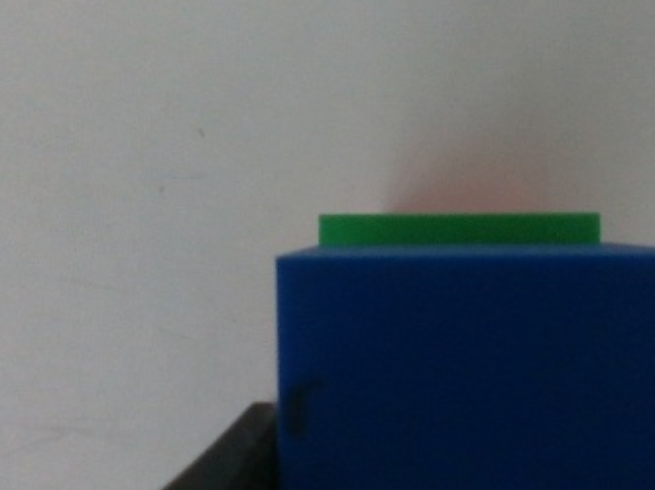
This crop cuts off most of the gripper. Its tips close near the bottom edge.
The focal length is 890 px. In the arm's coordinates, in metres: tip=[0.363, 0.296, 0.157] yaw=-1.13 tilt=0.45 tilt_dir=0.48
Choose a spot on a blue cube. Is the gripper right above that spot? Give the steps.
Blue cube: at (496, 414)
Spot straight below the gripper: (482, 480)
Offset right in the picture ≈ 0.001 m
Offset up in the picture ≈ 0.011 m
Picture right, in the arm's axes = (cos(yaw), sin(yaw)) = (cos(-1.13), sin(-1.13)) = (0.427, -0.904)
Picture up, in the arm's axes = (-sin(yaw), cos(yaw)) = (0.904, 0.427)
Move = offset right * picture right + offset up * picture up = 0.001 * (0.427, -0.904) + 0.011 * (0.904, 0.427) = (0.010, 0.004) m
Goal = tip + move = (0.363, 0.296) + (0.010, 0.004) = (0.373, 0.300) m
Length of the move = sqrt(0.010^2 + 0.004^2) = 0.011 m
Lined up (within 0.02 m)? 0.011 < 0.02, so yes
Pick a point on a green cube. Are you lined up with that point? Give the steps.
Green cube: at (457, 229)
Spot straight below the gripper: (482, 480)
Offset right in the picture ≈ -0.004 m
Offset up in the picture ≈ 0.048 m
Picture right, in the arm's axes = (cos(yaw), sin(yaw)) = (cos(-1.13), sin(-1.13)) = (0.427, -0.904)
Picture up, in the arm's axes = (-sin(yaw), cos(yaw)) = (0.904, 0.427)
Move = offset right * picture right + offset up * picture up = -0.004 * (0.427, -0.904) + 0.048 * (0.904, 0.427) = (0.042, 0.024) m
Goal = tip + move = (0.363, 0.296) + (0.042, 0.024) = (0.405, 0.320) m
Length of the move = sqrt(0.042^2 + 0.024^2) = 0.048 m
Lined up (within 0.02 m)? 0.048 >= 0.02, so no
